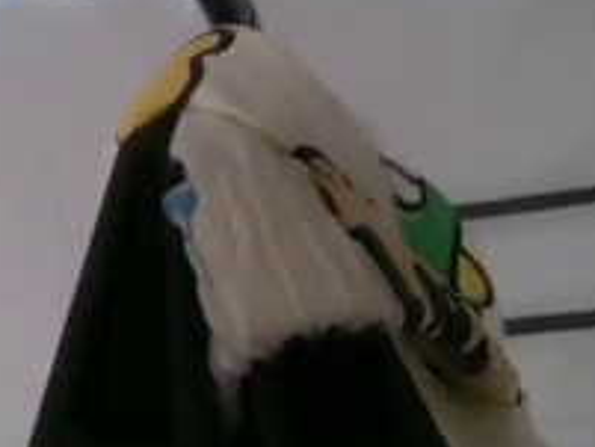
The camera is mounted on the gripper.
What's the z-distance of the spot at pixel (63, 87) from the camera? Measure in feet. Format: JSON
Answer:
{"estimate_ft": 4.3}
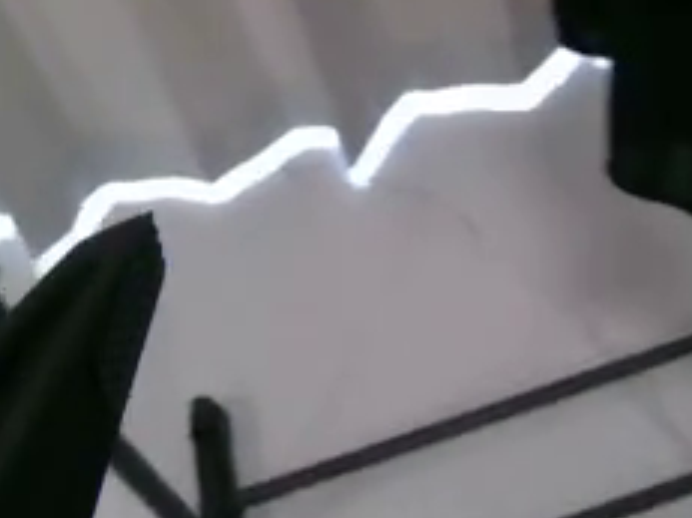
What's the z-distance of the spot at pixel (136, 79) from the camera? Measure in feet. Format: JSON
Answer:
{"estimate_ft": 3.9}
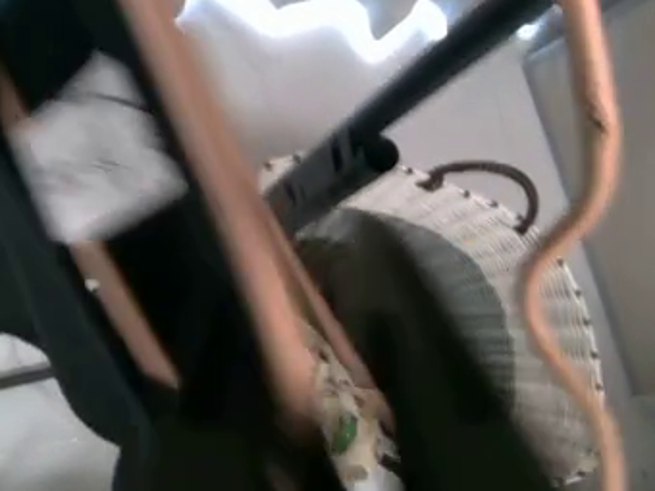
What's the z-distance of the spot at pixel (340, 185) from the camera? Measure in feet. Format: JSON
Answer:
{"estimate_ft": 1.4}
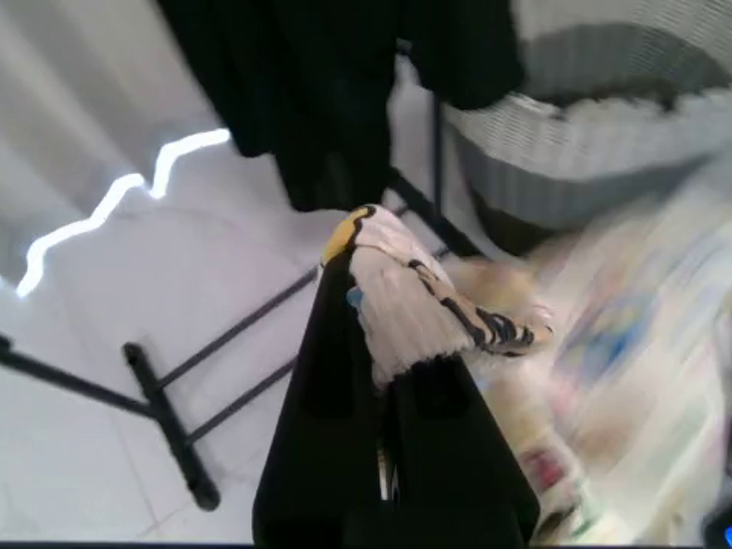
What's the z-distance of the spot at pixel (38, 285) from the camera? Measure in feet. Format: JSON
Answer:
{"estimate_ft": 3.8}
